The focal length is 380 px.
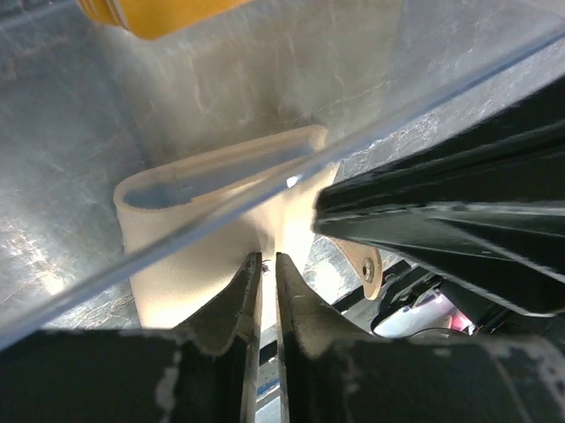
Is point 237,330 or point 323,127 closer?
point 237,330

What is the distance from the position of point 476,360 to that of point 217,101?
9.3 centimetres

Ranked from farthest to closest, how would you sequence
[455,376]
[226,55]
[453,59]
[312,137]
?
[453,59] → [312,137] → [226,55] → [455,376]

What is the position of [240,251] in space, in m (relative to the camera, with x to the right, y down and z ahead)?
(-0.016, 0.015, 0.141)

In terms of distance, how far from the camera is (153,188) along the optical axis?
112 mm

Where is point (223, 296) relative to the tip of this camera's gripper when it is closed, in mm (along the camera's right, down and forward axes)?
(-9, 3, -51)

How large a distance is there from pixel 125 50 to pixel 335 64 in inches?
2.63

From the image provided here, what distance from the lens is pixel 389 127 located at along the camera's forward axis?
6.61 inches

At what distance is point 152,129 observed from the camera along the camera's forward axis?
0.100 metres

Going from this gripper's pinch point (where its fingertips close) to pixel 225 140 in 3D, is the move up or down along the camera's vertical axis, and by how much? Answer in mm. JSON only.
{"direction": "up", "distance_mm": 41}

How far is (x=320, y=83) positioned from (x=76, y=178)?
0.258ft

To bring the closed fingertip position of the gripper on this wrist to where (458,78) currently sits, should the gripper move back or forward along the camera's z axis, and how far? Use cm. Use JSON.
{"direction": "forward", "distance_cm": 2.5}

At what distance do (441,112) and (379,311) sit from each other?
9.75 inches

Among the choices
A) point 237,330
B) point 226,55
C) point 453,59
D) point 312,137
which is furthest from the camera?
point 453,59

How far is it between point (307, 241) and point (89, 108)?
104 mm

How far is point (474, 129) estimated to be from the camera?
0.321ft

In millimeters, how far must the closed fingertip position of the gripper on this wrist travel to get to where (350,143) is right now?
59

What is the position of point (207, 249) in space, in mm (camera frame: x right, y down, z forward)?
(-26, 13, 132)

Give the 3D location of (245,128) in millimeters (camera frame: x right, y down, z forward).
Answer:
(-12, -26, 119)

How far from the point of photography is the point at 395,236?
11.7 cm

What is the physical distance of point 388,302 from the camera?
378 mm

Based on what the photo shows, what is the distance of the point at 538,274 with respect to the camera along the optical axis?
0.405 ft

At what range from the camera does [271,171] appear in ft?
0.442

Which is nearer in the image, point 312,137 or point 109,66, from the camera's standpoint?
point 109,66

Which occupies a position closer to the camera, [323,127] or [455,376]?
[455,376]

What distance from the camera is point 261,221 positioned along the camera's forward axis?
14.0cm

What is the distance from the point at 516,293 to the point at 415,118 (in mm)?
84
